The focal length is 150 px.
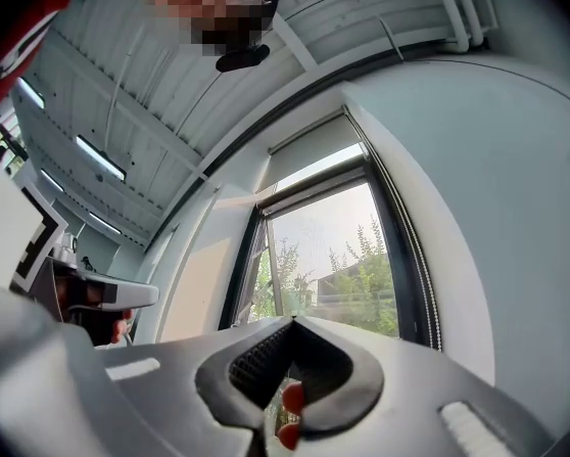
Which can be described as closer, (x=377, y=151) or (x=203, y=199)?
(x=377, y=151)

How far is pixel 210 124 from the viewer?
4.851 ft

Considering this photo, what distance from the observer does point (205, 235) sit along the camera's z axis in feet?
2.19

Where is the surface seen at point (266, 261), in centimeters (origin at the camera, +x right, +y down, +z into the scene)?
(-11.7, 20.0, 93.1)

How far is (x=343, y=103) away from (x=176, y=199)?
2.62m

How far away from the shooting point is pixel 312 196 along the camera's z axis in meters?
0.86

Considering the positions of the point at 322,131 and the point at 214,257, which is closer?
the point at 214,257

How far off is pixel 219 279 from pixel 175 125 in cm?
196.9

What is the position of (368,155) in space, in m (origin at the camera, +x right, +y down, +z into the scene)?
(0.379, -0.343, 0.632)

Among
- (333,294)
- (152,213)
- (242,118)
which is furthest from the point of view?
(152,213)

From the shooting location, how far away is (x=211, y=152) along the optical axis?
1.58 m

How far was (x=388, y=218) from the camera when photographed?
1.408 ft

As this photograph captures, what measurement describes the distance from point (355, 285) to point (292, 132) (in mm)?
1239

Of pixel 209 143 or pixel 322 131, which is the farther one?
pixel 209 143

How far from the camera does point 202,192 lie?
5.604 feet

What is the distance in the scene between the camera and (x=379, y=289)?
1.901 feet

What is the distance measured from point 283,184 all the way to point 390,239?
72.6 cm

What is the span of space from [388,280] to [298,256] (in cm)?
48.1

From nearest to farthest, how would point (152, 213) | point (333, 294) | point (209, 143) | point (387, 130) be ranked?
point (387, 130), point (333, 294), point (209, 143), point (152, 213)

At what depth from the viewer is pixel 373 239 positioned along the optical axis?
2.137ft

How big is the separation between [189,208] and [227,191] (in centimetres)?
175.7

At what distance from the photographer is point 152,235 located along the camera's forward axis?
135.07 inches

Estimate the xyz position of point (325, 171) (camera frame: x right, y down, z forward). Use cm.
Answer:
(20.4, -29.6, 76.0)
